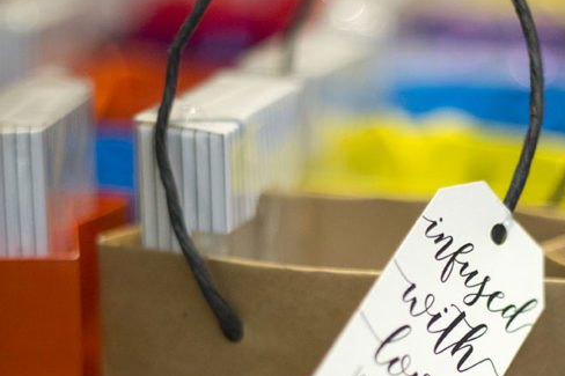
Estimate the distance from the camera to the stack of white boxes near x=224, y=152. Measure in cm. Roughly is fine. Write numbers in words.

Forty-four centimetres.

